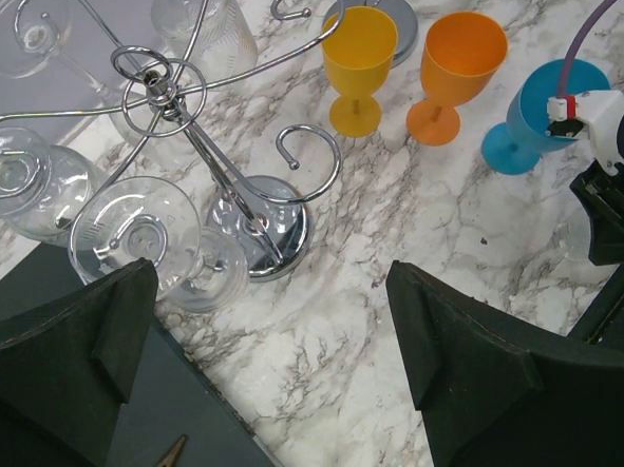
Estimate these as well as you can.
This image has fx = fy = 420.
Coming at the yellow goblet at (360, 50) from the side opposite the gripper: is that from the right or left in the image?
right
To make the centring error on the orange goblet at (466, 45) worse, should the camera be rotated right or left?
left
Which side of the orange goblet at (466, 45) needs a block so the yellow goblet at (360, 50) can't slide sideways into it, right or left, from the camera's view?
left
